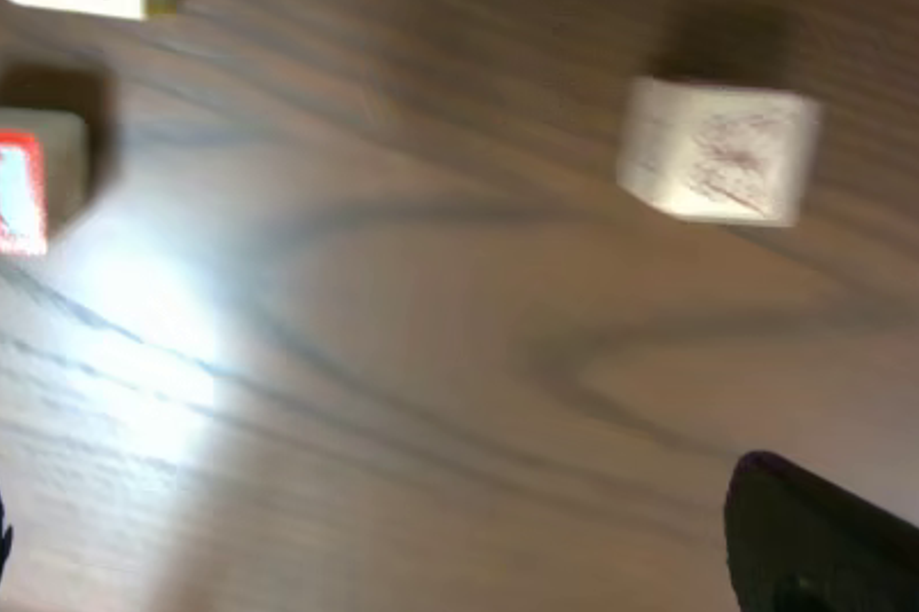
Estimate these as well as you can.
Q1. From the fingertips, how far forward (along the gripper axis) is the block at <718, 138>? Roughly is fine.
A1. 0.10 meters.

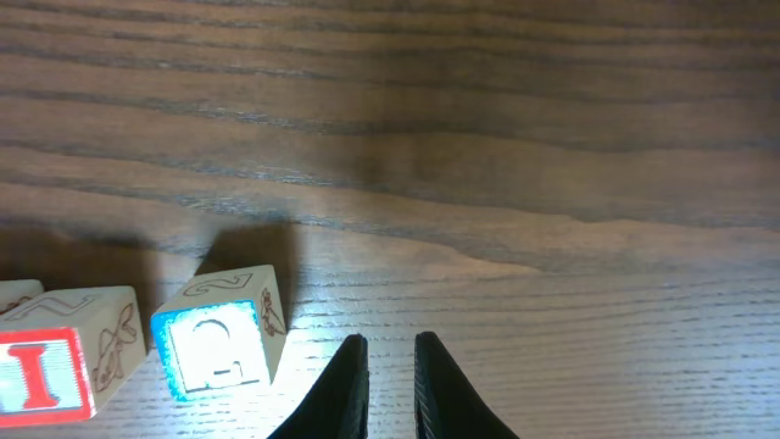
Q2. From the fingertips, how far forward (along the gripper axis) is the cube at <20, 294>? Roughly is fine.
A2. 0.03 meters.

